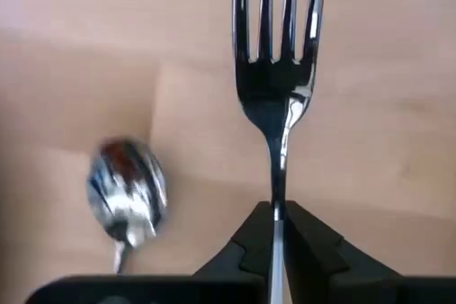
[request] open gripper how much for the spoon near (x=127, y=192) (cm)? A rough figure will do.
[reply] It's about 3 centimeters across.
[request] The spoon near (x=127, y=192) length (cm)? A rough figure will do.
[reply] I'd guess 4 centimeters.
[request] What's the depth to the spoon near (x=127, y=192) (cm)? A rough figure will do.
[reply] It's about 11 centimeters away.
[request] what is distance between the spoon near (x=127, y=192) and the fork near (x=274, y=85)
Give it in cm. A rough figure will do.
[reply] Just about 7 centimeters.
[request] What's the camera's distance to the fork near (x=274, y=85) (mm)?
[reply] I'd say 94 millimeters.
